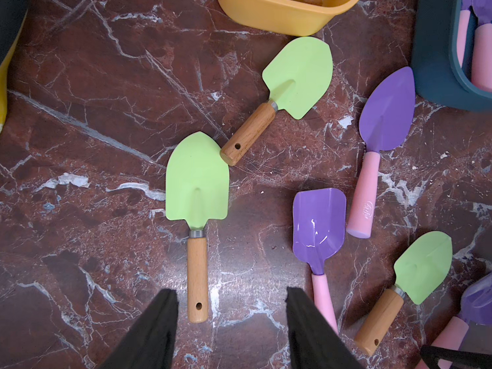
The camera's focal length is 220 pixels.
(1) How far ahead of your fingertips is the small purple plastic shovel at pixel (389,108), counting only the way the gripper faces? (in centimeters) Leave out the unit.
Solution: 23.5
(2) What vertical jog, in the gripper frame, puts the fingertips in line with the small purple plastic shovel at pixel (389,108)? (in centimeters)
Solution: 2.9 up
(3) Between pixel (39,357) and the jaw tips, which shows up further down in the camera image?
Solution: pixel (39,357)
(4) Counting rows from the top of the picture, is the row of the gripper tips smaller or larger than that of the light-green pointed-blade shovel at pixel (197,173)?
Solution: larger
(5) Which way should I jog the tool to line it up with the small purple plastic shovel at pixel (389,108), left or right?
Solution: right
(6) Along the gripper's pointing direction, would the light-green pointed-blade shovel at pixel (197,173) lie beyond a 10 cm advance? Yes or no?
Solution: yes
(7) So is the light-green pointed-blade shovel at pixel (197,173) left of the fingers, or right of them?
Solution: left
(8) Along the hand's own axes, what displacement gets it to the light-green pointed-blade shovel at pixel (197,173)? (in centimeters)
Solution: 3.8 to the left, then 2.9 down, then 17.2 forward
